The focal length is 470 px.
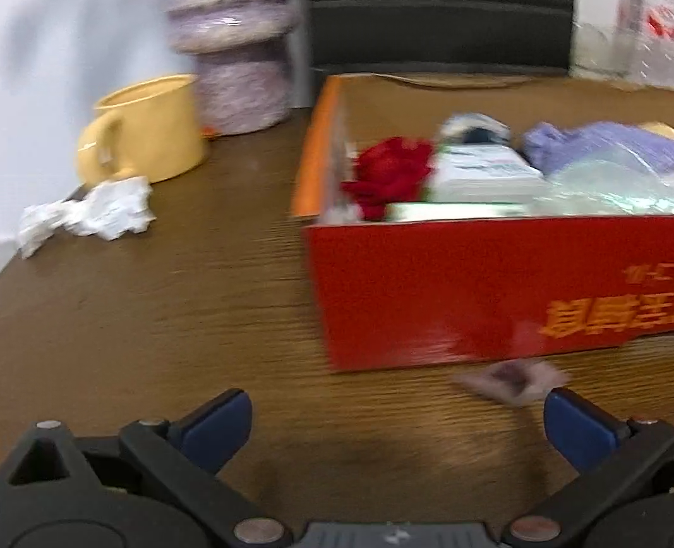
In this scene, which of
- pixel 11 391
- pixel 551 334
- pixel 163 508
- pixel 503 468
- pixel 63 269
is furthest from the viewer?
pixel 63 269

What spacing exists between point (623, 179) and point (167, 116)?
34.8 centimetres

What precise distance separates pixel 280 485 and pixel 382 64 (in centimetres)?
38.4

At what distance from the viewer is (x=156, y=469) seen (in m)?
0.08

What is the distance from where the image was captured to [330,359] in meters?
0.19

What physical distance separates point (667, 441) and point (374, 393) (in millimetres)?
127

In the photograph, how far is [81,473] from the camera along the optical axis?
7.1 centimetres

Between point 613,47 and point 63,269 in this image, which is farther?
point 613,47

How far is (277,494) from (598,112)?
371 millimetres

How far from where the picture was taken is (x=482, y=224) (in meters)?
0.15

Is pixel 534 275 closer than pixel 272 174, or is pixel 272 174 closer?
pixel 534 275

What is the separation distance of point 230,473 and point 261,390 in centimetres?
4.2

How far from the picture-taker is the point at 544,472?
146 millimetres

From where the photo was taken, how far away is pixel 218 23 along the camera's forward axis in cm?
39.4

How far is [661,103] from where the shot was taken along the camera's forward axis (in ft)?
1.06

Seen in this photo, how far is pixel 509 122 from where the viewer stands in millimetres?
351

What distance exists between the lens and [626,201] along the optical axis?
0.536 feet

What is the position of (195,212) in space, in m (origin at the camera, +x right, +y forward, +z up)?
(-0.106, 0.339, 0.046)

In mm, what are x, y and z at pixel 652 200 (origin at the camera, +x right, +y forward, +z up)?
(128, 161, 31)

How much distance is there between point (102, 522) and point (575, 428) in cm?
11.0

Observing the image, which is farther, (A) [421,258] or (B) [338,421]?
(B) [338,421]

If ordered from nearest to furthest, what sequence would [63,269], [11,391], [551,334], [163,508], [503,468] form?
[163,508], [503,468], [551,334], [11,391], [63,269]

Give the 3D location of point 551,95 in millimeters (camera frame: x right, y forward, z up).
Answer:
(170, 333, 146)
